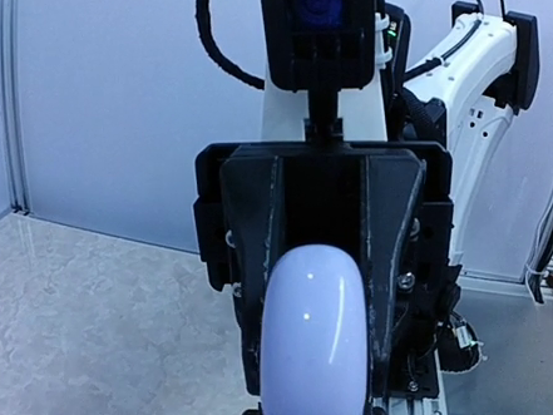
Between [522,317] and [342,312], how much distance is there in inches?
26.48

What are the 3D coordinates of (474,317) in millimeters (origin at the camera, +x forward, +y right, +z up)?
(618, 301, -170)

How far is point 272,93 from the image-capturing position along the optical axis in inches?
6.71

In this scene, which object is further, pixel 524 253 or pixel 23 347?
pixel 524 253

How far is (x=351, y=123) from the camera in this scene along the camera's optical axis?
0.559 ft

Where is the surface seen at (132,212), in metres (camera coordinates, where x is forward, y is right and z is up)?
(0.812, -0.273, -0.009)

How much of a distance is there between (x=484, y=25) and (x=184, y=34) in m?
0.46

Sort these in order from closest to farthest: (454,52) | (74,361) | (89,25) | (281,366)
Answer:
1. (281,366)
2. (454,52)
3. (74,361)
4. (89,25)

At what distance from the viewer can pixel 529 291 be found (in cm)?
68.5

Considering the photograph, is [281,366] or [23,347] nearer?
[281,366]

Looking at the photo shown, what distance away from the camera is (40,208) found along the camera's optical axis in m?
0.86

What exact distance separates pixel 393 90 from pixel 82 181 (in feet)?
2.34

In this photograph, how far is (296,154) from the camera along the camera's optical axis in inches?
6.04

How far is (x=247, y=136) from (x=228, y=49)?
0.14 m

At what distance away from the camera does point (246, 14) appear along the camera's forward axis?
629mm

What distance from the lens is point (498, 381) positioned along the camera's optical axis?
49.4cm

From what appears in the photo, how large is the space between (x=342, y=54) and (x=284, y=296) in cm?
8.5

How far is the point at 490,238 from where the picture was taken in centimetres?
69.9

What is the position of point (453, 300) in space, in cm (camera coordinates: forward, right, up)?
(48.7, 20.8, -11.0)

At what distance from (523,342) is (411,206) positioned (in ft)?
1.90

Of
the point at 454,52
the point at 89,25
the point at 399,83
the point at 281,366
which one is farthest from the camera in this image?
the point at 89,25

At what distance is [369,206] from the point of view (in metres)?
0.13
